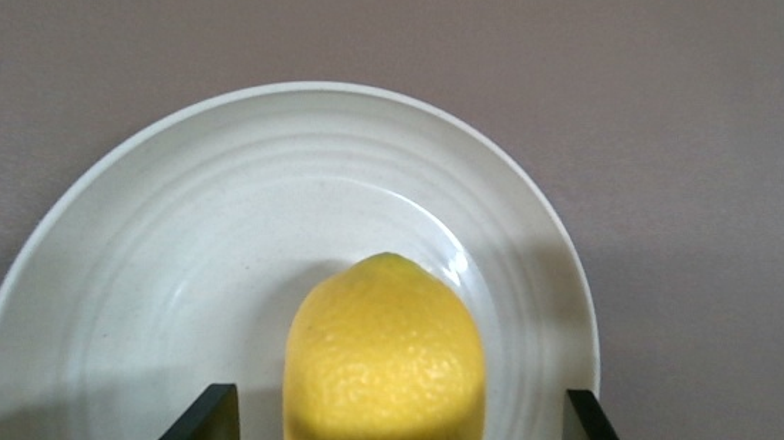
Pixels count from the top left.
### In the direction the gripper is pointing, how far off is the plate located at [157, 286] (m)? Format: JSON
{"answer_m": 0.016}

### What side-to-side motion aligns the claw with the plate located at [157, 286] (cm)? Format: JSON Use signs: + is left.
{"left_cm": 8.0}

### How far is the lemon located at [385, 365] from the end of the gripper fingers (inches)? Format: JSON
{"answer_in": 1.2}

